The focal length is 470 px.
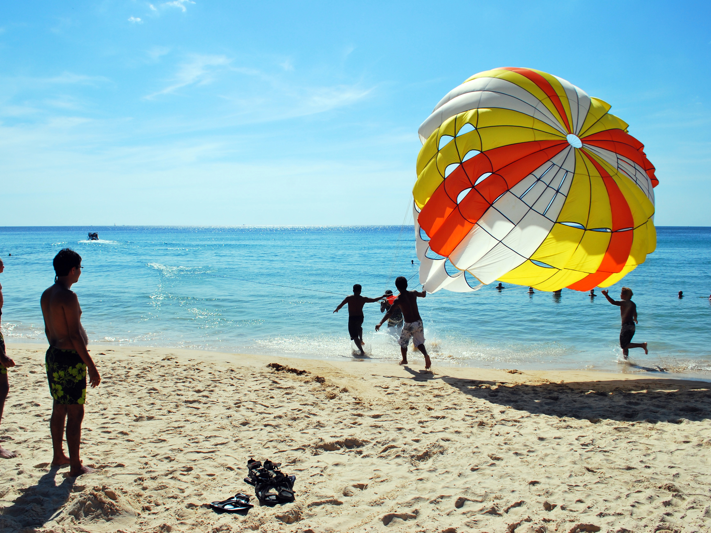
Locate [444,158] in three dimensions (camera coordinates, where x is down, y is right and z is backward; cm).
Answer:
(-160, 131, -701)

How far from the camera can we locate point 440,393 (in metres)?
6.09

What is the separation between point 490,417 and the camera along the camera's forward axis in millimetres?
5154

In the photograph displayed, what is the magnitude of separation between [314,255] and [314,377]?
36.1 meters

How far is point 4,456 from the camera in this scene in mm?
3800

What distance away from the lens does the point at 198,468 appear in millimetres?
3861

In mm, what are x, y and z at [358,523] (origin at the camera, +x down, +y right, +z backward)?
(1737, 19, -3178)

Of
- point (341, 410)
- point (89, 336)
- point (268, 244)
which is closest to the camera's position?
point (341, 410)

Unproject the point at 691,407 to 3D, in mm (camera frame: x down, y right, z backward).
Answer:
(1620, 3867, -5547)

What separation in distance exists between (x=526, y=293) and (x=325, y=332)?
10.00 meters

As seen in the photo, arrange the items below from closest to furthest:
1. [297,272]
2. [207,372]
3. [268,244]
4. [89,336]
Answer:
[207,372]
[89,336]
[297,272]
[268,244]

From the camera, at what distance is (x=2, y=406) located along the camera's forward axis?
385 centimetres

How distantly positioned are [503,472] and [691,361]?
7.76 m

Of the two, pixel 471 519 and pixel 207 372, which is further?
pixel 207 372

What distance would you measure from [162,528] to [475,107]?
6.62 m

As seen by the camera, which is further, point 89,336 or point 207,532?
point 89,336

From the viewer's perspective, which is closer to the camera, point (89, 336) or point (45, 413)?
point (45, 413)

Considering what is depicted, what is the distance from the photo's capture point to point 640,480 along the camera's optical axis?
147 inches

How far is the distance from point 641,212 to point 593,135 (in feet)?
4.38

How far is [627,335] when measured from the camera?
366 inches

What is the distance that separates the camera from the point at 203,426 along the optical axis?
15.7 ft

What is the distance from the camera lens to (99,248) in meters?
49.9

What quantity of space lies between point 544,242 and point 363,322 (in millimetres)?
7099
